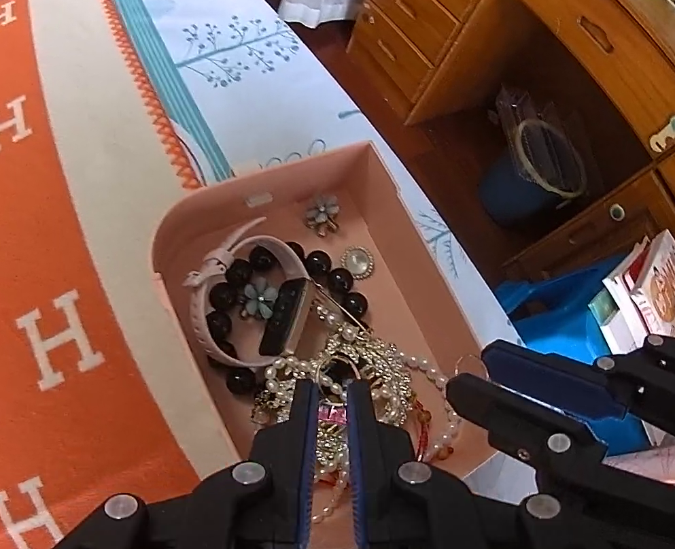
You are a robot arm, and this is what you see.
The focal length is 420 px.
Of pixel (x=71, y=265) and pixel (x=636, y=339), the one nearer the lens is pixel (x=71, y=265).
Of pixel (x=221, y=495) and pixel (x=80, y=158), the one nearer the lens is pixel (x=221, y=495).
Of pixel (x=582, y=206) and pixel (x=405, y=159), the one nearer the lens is pixel (x=582, y=206).
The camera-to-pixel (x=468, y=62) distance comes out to 101.0 cm.
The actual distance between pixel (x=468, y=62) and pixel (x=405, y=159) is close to 34.0 cm.
